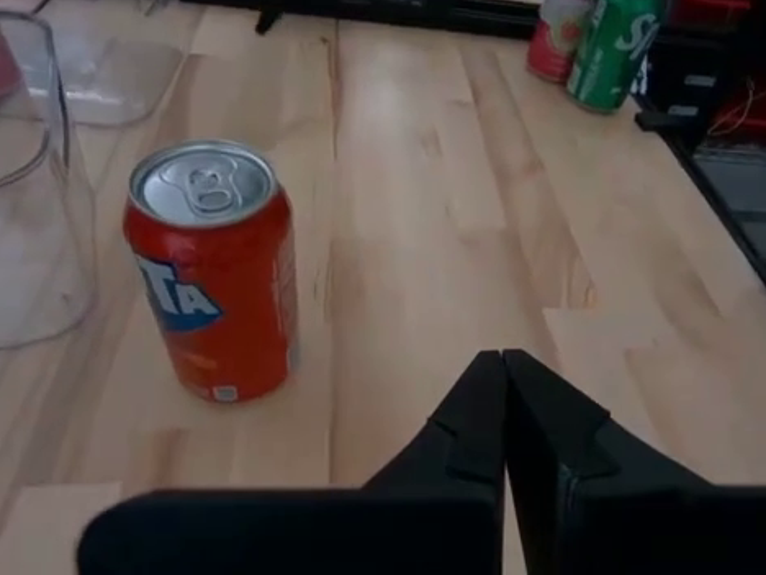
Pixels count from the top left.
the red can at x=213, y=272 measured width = 0.063m
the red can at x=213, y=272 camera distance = 0.208m
